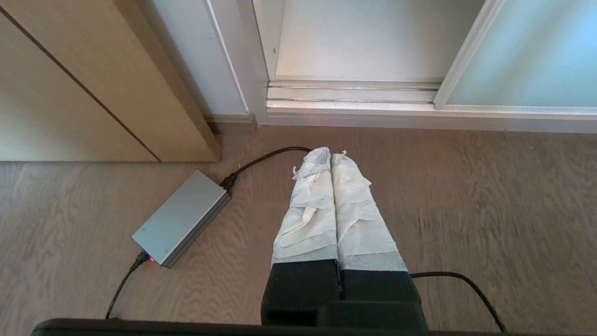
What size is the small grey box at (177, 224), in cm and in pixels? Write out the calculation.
Physical size ≈ 20.6 cm
Edge pixels: (149, 254), (216, 184)
Size in pixels = √((216 − 149)² + (254 − 184)²) = 97 px
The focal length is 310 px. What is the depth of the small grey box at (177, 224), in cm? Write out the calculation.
Distance = focal length × physical size / size in pixels = 310 × 20.6 / 97 = 65.8 cm
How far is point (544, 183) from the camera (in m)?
0.749
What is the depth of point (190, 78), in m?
0.660
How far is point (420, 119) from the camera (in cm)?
79.8
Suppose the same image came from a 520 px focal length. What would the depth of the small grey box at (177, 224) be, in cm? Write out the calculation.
Distance = focal length × physical size / size in pixels = 520 × 20.6 / 97 = 110.4 cm
